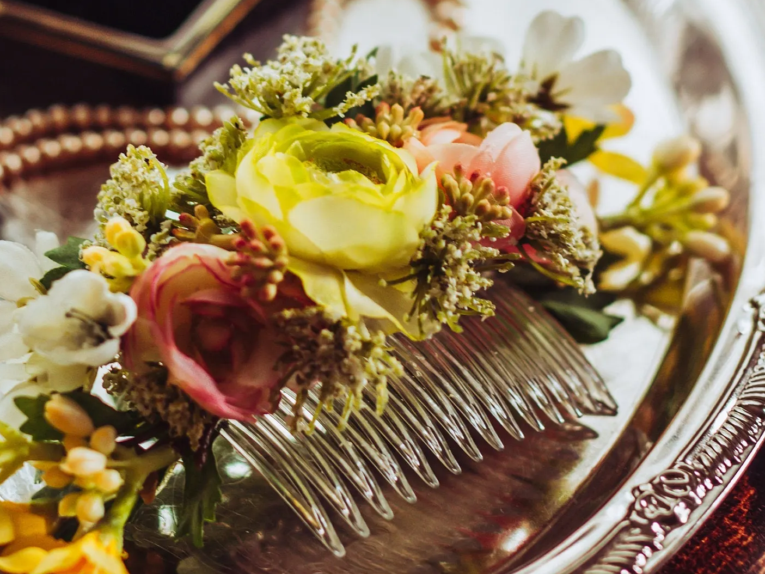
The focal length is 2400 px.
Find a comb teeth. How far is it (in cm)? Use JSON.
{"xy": [426, 419], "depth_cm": 41.3}
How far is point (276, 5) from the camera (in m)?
0.513
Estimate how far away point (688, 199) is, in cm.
44.8
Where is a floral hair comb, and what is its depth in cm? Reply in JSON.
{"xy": [316, 301], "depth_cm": 37.6}
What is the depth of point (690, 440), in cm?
41.3
